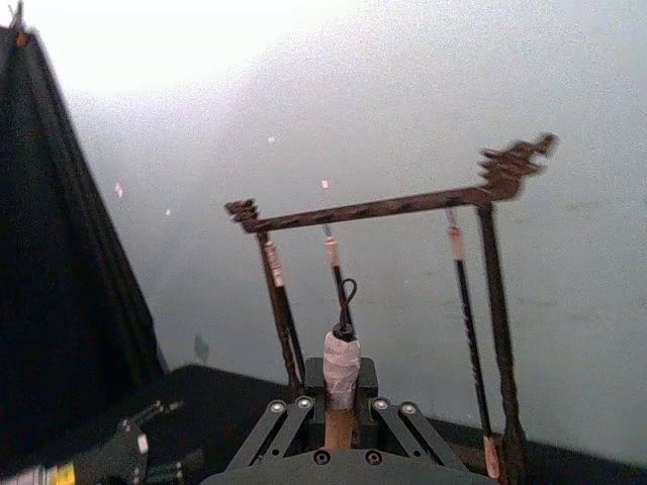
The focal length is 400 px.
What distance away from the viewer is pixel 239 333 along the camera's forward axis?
0.83 meters

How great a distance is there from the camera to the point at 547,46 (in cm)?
37.0

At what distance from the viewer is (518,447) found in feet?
1.05

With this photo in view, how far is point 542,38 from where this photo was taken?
370mm

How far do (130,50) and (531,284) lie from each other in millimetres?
798

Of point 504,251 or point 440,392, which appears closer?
point 504,251

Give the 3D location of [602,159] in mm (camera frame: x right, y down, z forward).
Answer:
(263, -79, 370)

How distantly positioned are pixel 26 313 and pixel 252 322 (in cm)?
54.0

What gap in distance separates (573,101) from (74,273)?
1053 mm

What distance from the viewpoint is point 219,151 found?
2.271ft

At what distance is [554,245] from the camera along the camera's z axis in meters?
0.42

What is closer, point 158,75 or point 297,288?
point 297,288

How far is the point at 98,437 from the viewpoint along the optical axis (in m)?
0.76

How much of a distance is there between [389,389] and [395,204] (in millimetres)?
390

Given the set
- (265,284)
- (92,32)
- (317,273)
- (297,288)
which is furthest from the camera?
(92,32)

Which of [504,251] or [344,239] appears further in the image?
[344,239]

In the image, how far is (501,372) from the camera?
0.31m

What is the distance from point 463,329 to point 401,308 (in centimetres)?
8.7

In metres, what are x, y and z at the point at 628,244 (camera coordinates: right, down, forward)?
(0.293, 0.001, 0.376)

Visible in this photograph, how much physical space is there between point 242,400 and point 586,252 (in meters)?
0.62

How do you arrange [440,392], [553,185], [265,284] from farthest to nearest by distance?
[265,284] > [440,392] > [553,185]

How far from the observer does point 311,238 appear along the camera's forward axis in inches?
24.51

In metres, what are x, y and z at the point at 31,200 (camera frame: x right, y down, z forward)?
(-0.676, -0.099, 0.921)
